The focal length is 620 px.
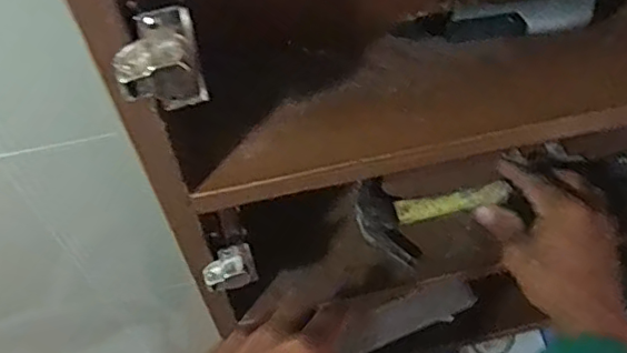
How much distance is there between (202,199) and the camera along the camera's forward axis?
1.291ft

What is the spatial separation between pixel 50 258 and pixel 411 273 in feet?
3.053

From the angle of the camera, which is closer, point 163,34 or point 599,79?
point 163,34

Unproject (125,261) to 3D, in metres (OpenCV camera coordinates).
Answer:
(-0.412, 0.186, 1.361)

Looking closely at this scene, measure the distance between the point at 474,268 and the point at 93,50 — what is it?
1.369 feet

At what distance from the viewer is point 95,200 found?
129.7 centimetres

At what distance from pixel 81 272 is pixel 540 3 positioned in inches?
44.58

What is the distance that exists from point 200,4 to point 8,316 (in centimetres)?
93.7

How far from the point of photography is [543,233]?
47.8 cm

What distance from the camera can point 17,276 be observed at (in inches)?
48.23

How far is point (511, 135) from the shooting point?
415 mm

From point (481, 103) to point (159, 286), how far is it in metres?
1.116

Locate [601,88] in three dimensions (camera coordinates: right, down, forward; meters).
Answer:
(0.197, -0.060, 0.425)

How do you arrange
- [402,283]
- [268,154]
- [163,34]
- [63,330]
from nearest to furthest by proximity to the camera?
[163,34] → [268,154] → [402,283] → [63,330]

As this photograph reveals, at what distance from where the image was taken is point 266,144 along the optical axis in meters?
0.410

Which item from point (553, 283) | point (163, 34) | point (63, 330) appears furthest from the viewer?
point (63, 330)

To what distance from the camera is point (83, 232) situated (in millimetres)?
1304

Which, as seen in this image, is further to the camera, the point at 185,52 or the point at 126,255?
the point at 126,255

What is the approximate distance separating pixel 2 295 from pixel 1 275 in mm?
40

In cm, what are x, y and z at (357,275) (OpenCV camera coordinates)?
(4.1, 9.3, 58.3)

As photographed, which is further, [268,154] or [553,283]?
[553,283]

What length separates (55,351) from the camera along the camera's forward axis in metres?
1.264

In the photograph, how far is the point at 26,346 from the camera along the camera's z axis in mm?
1234
